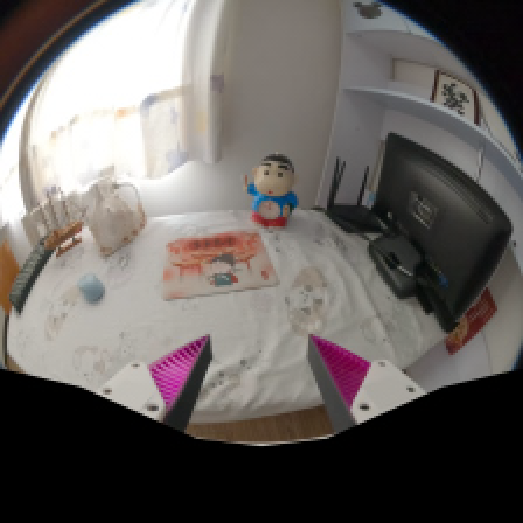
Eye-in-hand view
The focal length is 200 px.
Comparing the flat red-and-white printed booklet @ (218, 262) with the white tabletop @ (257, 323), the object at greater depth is the flat red-and-white printed booklet.
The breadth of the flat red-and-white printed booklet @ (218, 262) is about 25.8 centimeters.
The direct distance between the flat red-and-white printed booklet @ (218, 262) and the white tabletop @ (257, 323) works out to 18.7 centimeters.
